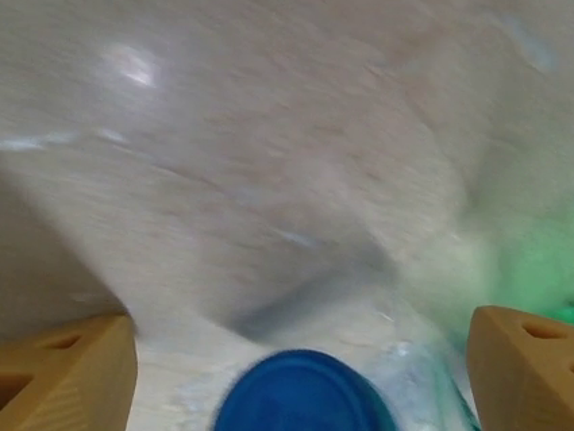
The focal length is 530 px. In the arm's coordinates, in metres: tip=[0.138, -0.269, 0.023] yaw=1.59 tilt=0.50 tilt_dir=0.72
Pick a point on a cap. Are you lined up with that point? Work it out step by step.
Cap: at (301, 411)
Where the gripper would land: (296, 333)
Gap right in the picture ≈ -0.003 m
Gap up in the picture ≈ -0.006 m
Picture right, in the arm's axes = (cos(yaw), sin(yaw)) = (cos(1.59), sin(1.59)) = (-0.019, 1.000)
Picture up, in the arm's axes = (-sin(yaw), cos(yaw)) = (-1.000, -0.019)
Move = gap right × picture right + gap up × picture up = -0.003 × (-0.019, 1.000) + (-0.006) × (-1.000, -0.019) = (0.006, -0.003) m
Target = tip + move = (0.138, -0.269) + (0.006, -0.003) = (0.144, -0.272) m
Distance to move = √(0.006² + (-0.003)²) = 0.007 m
Lined up (within 0.02 m)? 0.007 < 0.02, so yes
